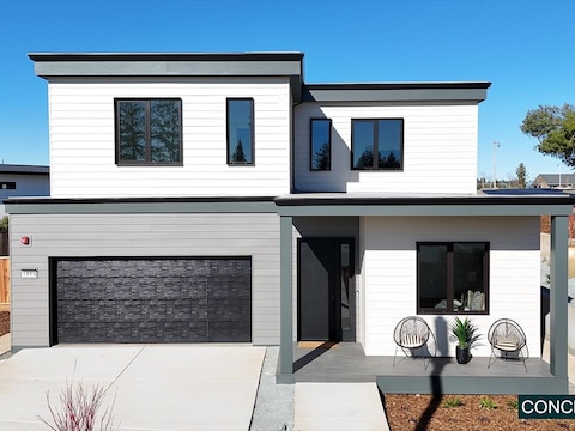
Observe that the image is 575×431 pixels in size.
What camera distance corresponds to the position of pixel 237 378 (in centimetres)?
777

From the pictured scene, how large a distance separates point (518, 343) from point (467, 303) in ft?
3.53

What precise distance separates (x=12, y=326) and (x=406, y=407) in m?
8.12

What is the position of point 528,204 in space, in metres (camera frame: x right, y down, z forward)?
(4.22, -0.20, 7.71)

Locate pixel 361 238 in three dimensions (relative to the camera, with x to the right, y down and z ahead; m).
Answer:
(1.53, 0.49, 9.23)

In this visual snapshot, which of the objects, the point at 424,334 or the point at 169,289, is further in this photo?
the point at 169,289

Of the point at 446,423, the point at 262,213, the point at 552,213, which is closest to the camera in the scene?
the point at 446,423

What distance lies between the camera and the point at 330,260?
9.48 meters

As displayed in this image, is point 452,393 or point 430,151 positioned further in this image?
point 430,151

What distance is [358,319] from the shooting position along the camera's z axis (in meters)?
9.32

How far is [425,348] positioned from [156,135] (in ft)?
23.3

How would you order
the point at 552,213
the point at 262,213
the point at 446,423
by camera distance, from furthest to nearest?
the point at 262,213 → the point at 552,213 → the point at 446,423

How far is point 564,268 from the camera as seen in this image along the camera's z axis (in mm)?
7451

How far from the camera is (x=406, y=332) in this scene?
827cm

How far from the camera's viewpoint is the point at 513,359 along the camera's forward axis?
26.9ft

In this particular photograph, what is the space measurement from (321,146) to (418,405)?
6.38 meters

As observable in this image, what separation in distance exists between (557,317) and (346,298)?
3881 millimetres

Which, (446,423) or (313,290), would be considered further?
(313,290)

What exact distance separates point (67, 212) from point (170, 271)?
2469mm

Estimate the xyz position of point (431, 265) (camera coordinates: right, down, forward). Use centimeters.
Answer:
(279, 96, 856)

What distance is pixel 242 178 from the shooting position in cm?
971

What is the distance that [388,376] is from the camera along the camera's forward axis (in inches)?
293

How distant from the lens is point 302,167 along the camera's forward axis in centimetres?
1104
